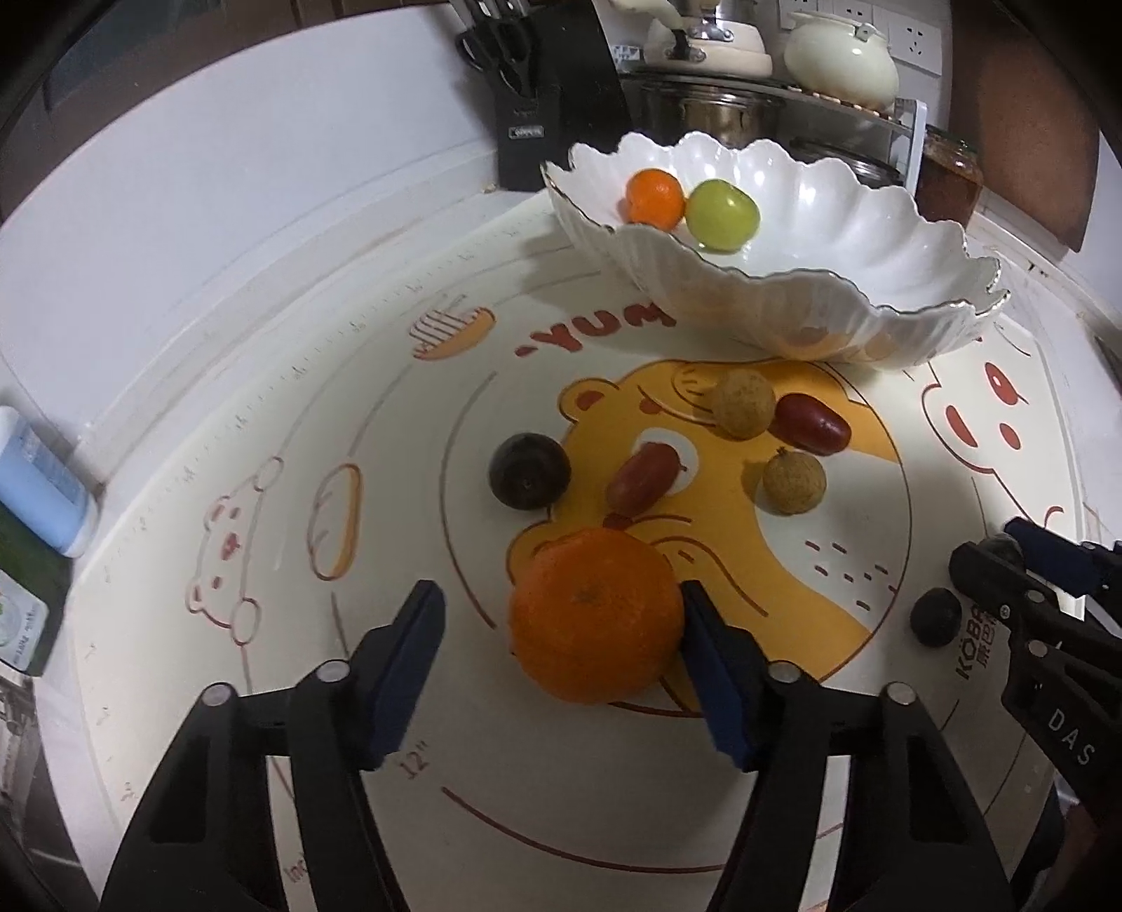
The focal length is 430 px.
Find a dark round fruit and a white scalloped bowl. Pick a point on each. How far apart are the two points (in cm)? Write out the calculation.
Dark round fruit: at (527, 473), depth ≈ 14.0 cm
White scalloped bowl: at (847, 305), depth ≈ 10.9 cm
Difference in the image plane ≈ 11.8 cm
Depth difference = 14.0 - 10.9 = 3.1 cm
Straight-line distance = √(difference in the image plane² + depth difference²) = √(11.8² + 3.1²) = 12.2 cm
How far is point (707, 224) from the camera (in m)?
0.22
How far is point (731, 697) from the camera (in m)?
0.07
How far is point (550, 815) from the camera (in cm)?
9.3
